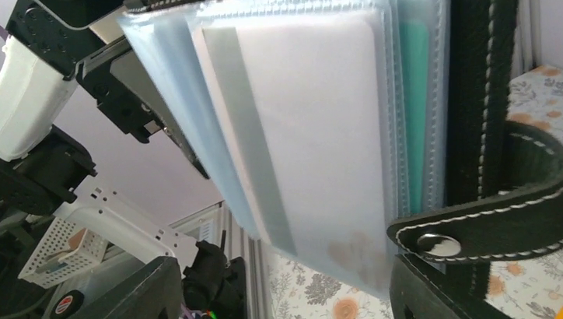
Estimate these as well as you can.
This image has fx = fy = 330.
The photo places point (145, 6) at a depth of 10.3 centimetres.
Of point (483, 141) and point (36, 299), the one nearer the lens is point (483, 141).
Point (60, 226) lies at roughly 105.8 centimetres from the camera.
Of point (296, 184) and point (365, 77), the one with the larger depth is point (296, 184).
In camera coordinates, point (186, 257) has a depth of 50.5 centimetres.
